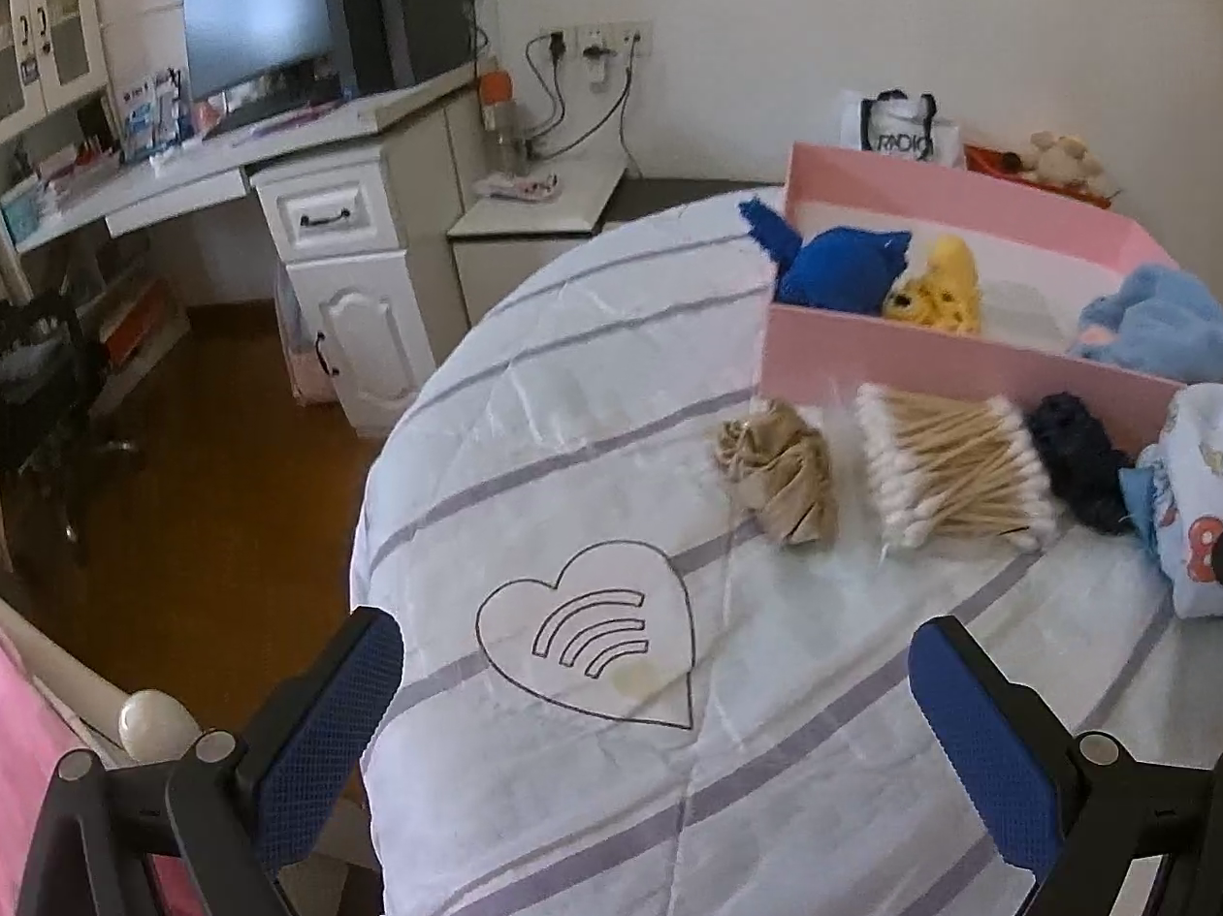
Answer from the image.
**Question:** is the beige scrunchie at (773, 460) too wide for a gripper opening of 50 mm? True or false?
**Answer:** False.

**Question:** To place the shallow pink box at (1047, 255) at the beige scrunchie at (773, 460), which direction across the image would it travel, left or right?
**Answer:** left

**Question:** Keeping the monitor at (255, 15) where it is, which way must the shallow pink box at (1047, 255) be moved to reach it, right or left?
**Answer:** left

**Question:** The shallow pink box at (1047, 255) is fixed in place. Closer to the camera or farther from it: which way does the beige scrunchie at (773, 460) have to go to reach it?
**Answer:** farther

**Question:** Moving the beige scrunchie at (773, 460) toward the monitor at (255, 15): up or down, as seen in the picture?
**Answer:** up

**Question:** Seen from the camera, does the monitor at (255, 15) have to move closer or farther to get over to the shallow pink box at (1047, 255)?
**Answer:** closer

